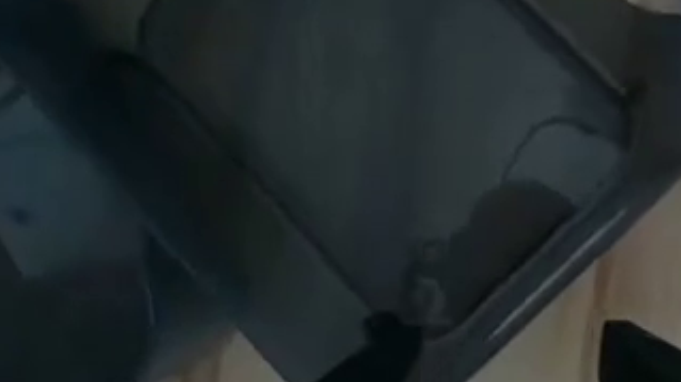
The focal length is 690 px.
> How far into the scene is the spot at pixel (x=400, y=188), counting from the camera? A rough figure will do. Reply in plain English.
26 centimeters or so.
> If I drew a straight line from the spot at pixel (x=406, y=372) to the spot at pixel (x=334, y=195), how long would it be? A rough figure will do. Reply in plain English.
The distance is about 18 centimeters.
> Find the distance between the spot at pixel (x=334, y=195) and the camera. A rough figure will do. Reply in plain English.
Close to 26 centimeters.
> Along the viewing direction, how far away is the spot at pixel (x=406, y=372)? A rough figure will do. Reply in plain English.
Close to 8 centimeters.
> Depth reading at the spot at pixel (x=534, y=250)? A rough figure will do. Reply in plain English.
Looks like 24 centimeters.
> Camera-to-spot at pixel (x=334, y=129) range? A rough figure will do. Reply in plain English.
Somewhere near 26 centimeters.
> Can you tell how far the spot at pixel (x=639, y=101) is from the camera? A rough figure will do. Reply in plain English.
The spot at pixel (x=639, y=101) sits about 23 centimeters away.
